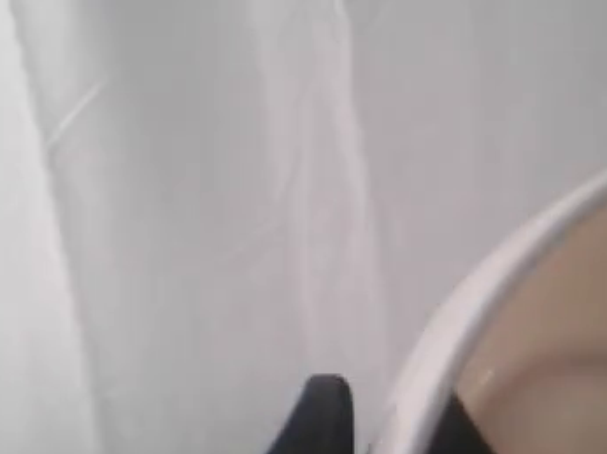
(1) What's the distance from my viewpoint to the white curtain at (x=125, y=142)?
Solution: 58.9 cm
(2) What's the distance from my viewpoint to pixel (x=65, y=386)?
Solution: 71.8 cm
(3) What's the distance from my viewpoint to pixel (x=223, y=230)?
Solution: 57.2 cm
